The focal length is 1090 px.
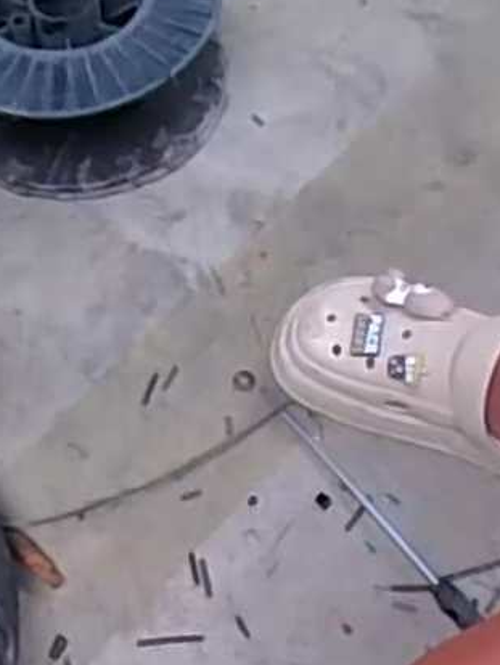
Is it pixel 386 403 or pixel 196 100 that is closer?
pixel 386 403

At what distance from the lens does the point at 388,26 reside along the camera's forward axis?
3.659 feet

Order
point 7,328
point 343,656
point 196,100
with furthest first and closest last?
point 196,100 > point 7,328 > point 343,656

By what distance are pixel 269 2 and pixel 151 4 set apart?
22.3 centimetres

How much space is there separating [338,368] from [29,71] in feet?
1.161

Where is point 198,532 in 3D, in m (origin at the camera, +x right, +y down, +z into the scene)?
(-0.038, 0.148, 0.801)

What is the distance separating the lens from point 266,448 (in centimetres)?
83.6

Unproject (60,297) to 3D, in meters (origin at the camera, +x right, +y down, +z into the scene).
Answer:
(-0.161, -0.029, 0.915)

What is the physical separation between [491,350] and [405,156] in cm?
29.0

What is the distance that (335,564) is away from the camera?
78.8cm

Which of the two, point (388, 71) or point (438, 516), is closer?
point (438, 516)

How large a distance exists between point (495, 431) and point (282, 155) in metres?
0.372

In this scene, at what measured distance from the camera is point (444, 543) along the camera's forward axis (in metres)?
0.798

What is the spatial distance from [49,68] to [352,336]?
13.20 inches

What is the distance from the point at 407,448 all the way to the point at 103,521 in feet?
0.775

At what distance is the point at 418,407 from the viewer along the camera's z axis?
79.3 cm

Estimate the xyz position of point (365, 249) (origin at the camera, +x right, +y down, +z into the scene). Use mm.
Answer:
(100, -72, 946)

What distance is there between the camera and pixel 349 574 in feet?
2.572

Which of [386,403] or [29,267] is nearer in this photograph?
[386,403]

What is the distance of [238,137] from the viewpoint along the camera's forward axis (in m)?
1.019

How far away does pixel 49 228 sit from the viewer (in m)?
0.954

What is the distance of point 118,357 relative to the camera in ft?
2.894

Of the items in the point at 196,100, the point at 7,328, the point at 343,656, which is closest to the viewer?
the point at 343,656
